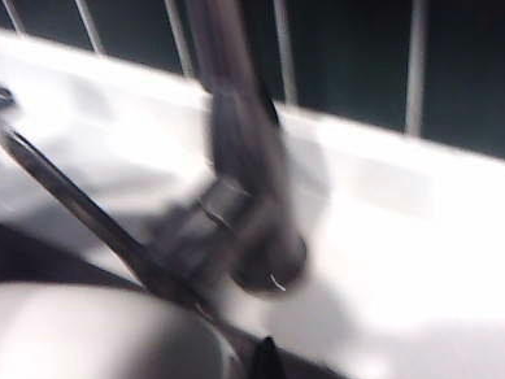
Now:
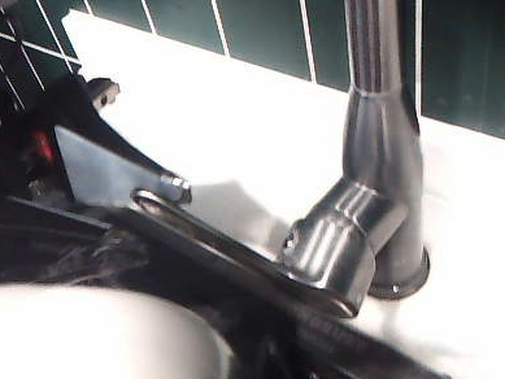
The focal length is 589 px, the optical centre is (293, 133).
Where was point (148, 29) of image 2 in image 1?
[12, 27]
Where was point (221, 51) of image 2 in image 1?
[91, 47]
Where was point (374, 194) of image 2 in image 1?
[241, 191]
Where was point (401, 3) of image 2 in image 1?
[244, 1]
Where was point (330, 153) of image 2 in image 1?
hidden
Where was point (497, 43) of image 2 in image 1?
[357, 37]
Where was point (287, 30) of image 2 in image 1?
[156, 29]
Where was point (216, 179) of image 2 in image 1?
[96, 184]
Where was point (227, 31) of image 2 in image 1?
[97, 31]
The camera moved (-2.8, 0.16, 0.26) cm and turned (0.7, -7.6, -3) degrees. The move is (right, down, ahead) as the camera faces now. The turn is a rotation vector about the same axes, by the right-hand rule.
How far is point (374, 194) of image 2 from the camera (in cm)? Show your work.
Match in image 1: (241, 191)
Lens distortion: small
With the camera's turn undone = (241, 191) rotated by (-0.7, 7.6, 3) degrees = (316, 197)
Parallax in x = 316 − 374 = -58 px
Pixels from centre = 316 − 293 = 23 px
Depth = (focal length × move right − pixels from centre × move ahead) ÷ parallax = (589 × (-2.8) − 23 × 0.26) ÷ (-58) = (-1649.2 − 5.98) ÷ (-58) = -1655.18 ÷ (-58) = 28.5 cm
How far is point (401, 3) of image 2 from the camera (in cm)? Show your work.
Match in image 1: (244, 1)
Lens distortion: small
With the camera's turn undone = (244, 1) rotated by (-0.7, 7.6, 3) degrees = (329, 8)
Parallax in x = 329 − 401 = -72 px
Pixels from centre = 329 − 293 = 36 px
Depth = (focal length × move right − pixels from centre × move ahead) ÷ parallax = (589 × (-2.8) − 36 × 0.26) ÷ (-72) = (-1649.2 − 9.36) ÷ (-72) = -1658.56 ÷ (-72) = 23.0 cm
